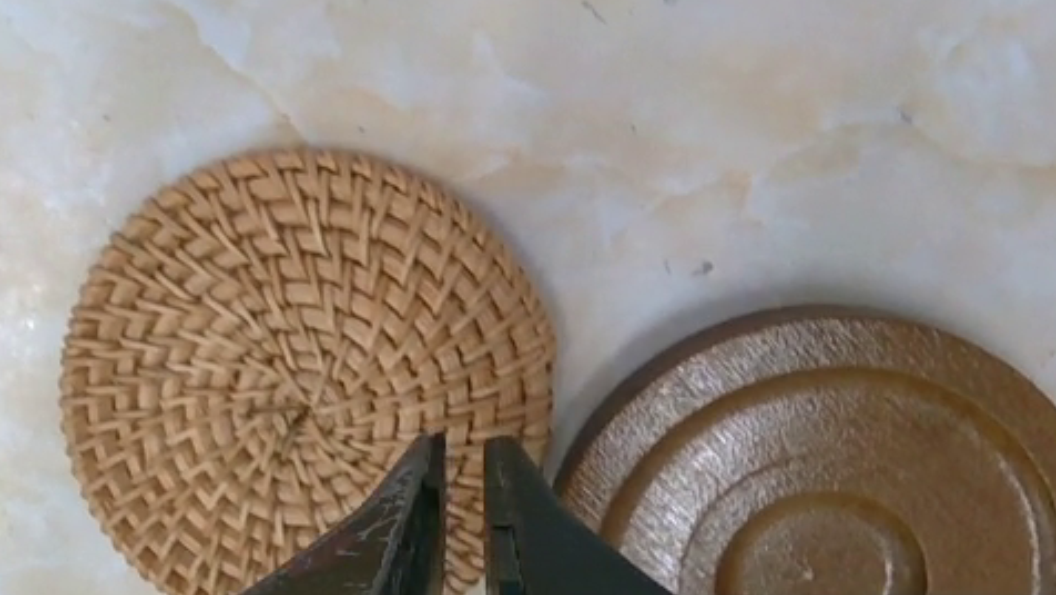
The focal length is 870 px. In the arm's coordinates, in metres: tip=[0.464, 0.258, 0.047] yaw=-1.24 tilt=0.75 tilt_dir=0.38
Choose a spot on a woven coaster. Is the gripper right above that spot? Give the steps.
Woven coaster: at (300, 309)
Going straight down, the gripper lands at: (469, 419)
Gap right in the picture ≈ -0.033 m
Gap up in the picture ≈ 0.021 m
Picture right, in the arm's axes = (cos(yaw), sin(yaw)) = (cos(-1.24), sin(-1.24)) = (0.325, -0.946)
Picture up, in the arm's axes = (-sin(yaw), cos(yaw)) = (0.946, 0.325)
Move = gap right · picture right + gap up · picture up = -0.033 · (0.325, -0.946) + 0.021 · (0.946, 0.325) = (0.009, 0.038) m
Target = tip + move = (0.464, 0.258) + (0.009, 0.038) = (0.473, 0.296) m
Distance to move = √(0.009² + 0.038²) = 0.039 m
Lined up (within 0.02 m)? 0.039 ≥ 0.02, so no
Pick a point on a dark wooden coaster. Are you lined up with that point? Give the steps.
Dark wooden coaster: at (804, 454)
Going straight down, the gripper lands at: (469, 419)
Gap right in the picture ≈ 0.063 m
Gap up in the picture ≈ -0.004 m
Picture right, in the arm's axes = (cos(yaw), sin(yaw)) = (cos(-1.24), sin(-1.24)) = (0.325, -0.946)
Picture up, in the arm's axes = (-sin(yaw), cos(yaw)) = (0.946, 0.325)
Move = gap right · picture right + gap up · picture up = 0.063 · (0.325, -0.946) + (-0.004) · (0.946, 0.325) = (0.017, -0.061) m
Target = tip + move = (0.464, 0.258) + (0.017, -0.061) = (0.481, 0.197) m
Distance to move = √(0.017² + (-0.061)²) = 0.063 m
Lined up (within 0.02 m)? 0.063 ≥ 0.02, so no
